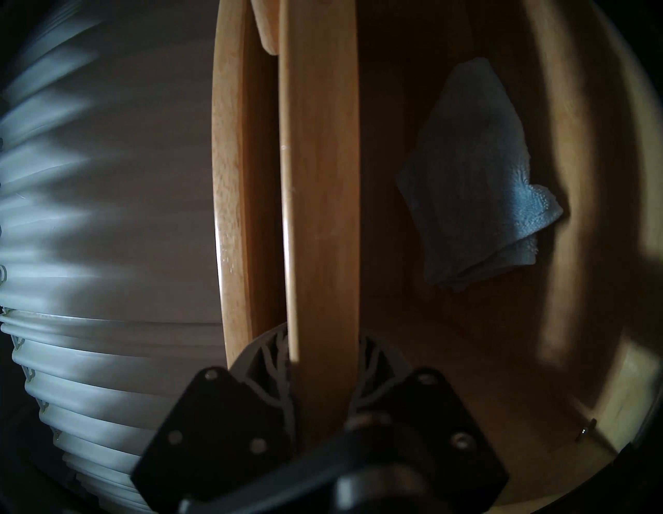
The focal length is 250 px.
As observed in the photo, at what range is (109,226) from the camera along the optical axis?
0.875m

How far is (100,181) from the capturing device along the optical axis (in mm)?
839

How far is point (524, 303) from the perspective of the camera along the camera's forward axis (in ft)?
0.580

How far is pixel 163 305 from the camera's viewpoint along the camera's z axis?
0.922 metres

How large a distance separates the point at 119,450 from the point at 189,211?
4.620 feet

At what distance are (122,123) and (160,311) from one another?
2.414 ft

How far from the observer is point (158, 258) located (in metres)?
0.903

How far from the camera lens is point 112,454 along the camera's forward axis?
3.437ft

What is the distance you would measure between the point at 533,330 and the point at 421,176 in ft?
0.597

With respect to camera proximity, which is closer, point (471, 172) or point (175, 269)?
point (471, 172)

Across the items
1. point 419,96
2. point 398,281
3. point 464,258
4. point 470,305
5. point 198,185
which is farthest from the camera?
point 198,185

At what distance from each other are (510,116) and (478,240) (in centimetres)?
9.4

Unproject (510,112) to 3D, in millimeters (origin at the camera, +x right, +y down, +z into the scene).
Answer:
(134, -105, 161)

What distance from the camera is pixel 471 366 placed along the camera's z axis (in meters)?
0.195

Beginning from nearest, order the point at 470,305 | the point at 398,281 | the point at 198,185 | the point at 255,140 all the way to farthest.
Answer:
the point at 255,140 < the point at 470,305 < the point at 398,281 < the point at 198,185

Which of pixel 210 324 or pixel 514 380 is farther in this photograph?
pixel 210 324

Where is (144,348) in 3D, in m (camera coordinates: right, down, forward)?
(-0.752, 0.379, 0.930)

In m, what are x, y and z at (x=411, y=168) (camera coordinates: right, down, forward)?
(0.100, -0.104, 0.292)

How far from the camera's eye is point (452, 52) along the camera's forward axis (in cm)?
23.7

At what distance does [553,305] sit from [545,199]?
0.074 m

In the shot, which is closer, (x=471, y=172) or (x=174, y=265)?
(x=471, y=172)

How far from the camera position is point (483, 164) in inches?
6.69

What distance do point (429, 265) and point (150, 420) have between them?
4.663ft
